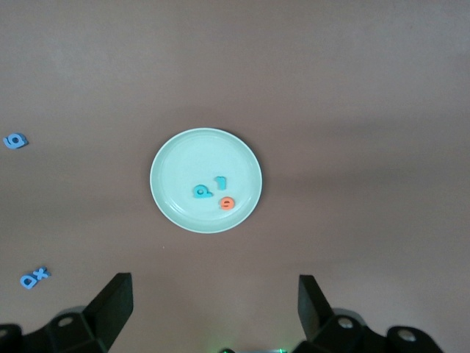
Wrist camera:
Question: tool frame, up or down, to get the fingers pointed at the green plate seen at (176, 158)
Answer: Up.

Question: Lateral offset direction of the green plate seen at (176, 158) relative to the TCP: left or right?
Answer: Left.

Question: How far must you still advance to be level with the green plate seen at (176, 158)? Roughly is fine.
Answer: 36 centimeters.

